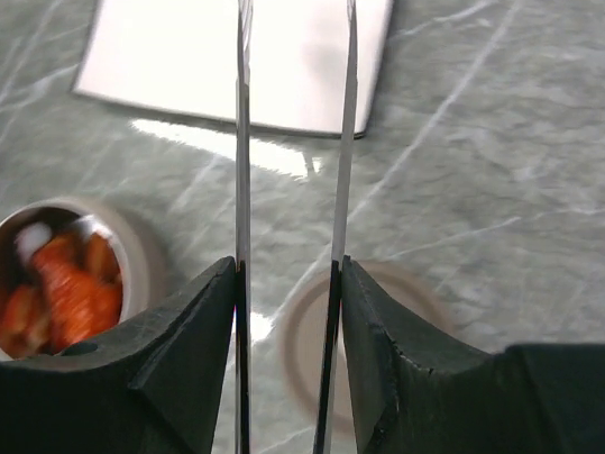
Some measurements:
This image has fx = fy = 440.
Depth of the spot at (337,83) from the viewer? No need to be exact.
The spot at (337,83) sits about 291 mm away.
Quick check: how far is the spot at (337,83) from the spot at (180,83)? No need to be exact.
Best guess: 111 mm.
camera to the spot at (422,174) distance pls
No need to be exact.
Its depth is about 297 mm.
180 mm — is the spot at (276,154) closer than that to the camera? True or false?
false
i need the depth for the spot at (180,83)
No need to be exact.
It's about 308 mm away.
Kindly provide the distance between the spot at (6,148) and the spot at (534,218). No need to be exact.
About 395 mm.
